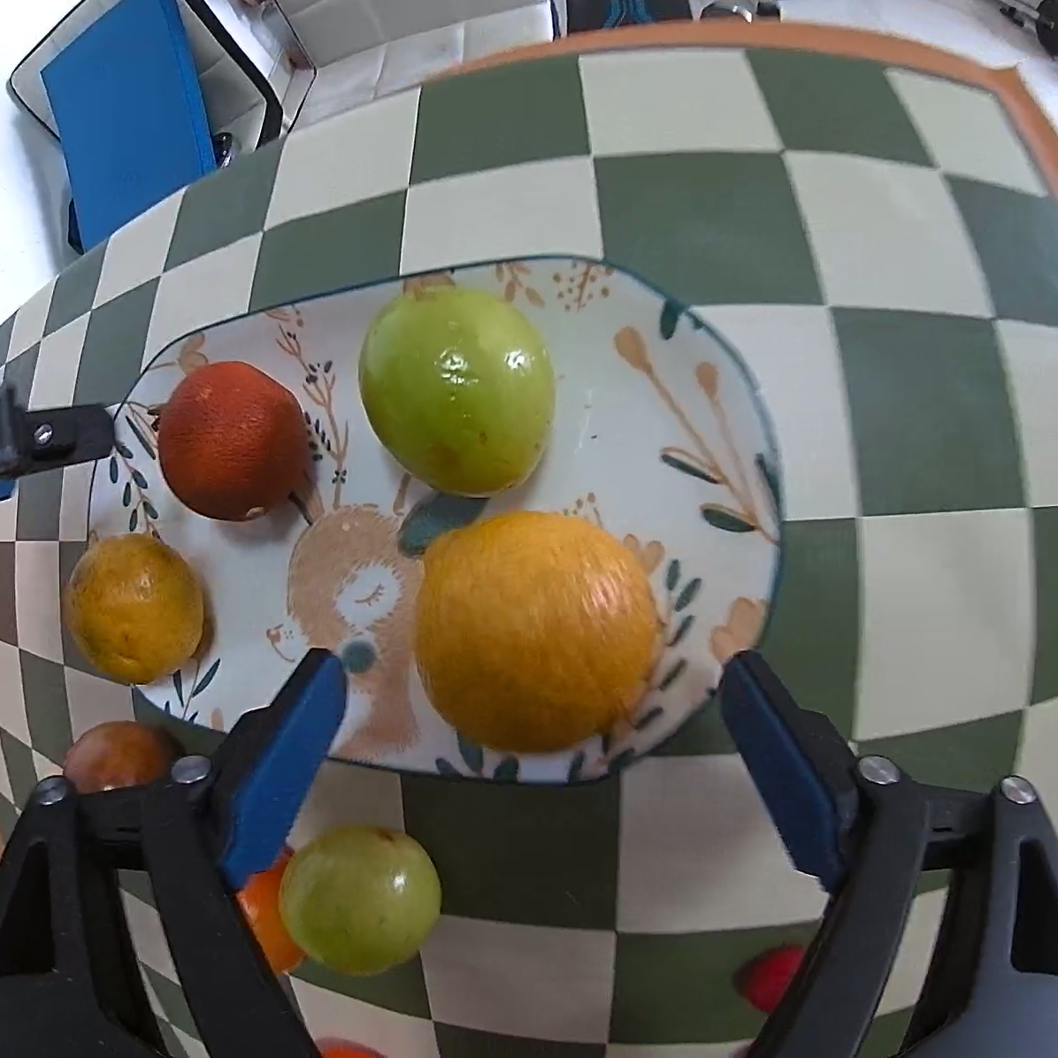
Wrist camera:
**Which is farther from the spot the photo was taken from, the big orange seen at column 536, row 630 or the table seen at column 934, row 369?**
table

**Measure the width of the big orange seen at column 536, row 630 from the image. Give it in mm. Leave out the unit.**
58

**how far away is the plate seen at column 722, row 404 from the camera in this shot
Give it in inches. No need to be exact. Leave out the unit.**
6

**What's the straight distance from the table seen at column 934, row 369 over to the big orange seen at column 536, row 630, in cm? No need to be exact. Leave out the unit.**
17

